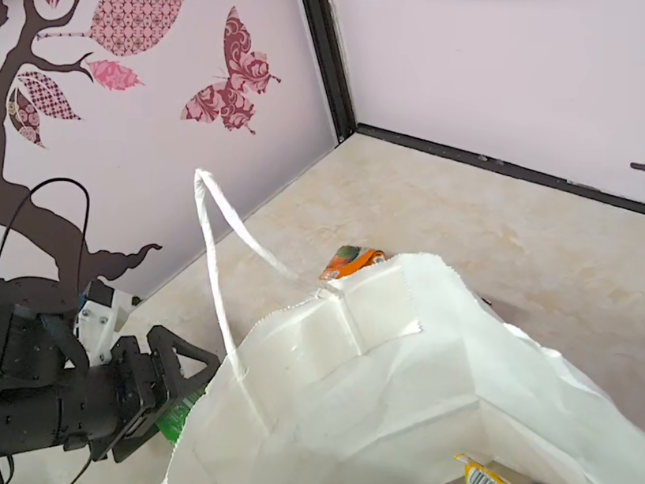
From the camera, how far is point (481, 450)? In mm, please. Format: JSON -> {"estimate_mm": 402}
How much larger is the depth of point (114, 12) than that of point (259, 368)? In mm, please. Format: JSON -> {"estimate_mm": 365}
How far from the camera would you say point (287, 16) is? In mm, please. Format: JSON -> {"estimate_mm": 848}
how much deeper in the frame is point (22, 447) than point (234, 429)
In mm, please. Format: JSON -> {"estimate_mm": 90}
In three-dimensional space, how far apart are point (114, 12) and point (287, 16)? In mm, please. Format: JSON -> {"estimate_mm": 294}
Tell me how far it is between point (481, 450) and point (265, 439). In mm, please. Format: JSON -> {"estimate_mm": 175}
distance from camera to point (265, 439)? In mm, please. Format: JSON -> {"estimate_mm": 308}
